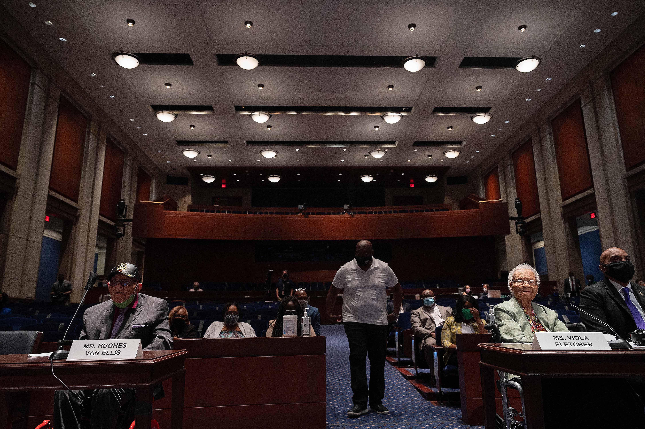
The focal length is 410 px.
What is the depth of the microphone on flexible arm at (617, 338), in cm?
186.6
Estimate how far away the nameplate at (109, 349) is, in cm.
179.4
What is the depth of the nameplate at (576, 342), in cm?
184.9
